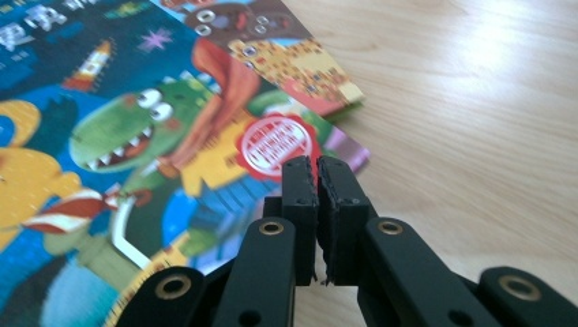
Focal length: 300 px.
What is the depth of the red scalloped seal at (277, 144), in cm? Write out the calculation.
Actual span ≈ 3.6 cm
Edge pixels: (241, 165), (310, 126)
Span in pixels = √((310 - 241)² + (165 - 126)²) = 79 px
Distance = focal length × actual span / span in pixels = 300 × 3.6 / 79 = 13.7 cm
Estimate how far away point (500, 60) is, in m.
0.189
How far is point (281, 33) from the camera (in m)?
0.189
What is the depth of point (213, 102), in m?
0.150
